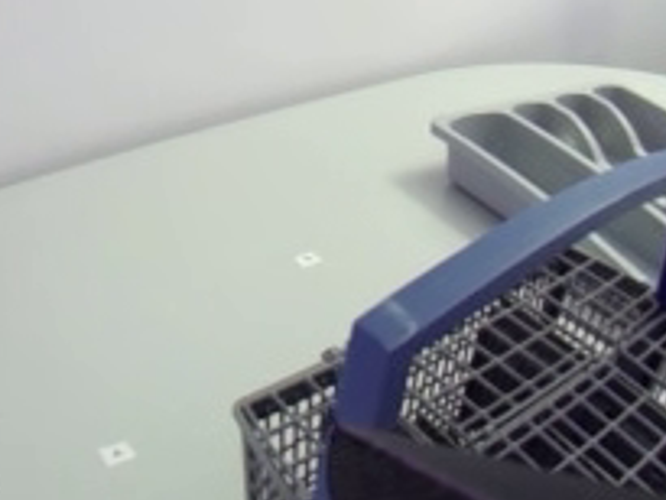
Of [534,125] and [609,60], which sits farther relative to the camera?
[609,60]

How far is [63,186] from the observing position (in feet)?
2.206

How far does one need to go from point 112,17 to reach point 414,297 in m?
0.578

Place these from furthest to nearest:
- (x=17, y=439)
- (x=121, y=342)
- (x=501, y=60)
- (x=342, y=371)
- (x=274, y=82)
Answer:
(x=501, y=60)
(x=274, y=82)
(x=121, y=342)
(x=17, y=439)
(x=342, y=371)

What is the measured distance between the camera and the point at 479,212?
25.71 inches

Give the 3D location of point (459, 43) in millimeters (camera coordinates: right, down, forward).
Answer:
(182, -281, 984)

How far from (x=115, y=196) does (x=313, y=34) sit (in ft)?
1.048

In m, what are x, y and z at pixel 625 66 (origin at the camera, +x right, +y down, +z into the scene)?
(0.559, -0.334, 1.279)

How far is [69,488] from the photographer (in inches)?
15.18

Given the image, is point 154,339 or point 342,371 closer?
point 342,371

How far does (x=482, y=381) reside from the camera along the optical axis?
1.023 feet

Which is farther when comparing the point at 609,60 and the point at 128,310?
the point at 609,60

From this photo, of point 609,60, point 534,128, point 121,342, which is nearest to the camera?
point 121,342

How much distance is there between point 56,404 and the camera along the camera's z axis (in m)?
0.440

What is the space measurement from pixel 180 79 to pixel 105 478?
0.478m

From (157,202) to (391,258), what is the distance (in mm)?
220

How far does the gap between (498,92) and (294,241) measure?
427 millimetres

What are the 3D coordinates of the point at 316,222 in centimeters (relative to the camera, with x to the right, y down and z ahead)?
(-1.4, -2.4, 63.4)

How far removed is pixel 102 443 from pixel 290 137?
0.433 m

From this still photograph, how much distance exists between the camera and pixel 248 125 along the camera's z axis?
31.20 inches

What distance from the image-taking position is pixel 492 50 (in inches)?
40.56

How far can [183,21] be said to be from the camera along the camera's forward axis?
0.723 metres

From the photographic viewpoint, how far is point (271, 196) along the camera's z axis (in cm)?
66.7
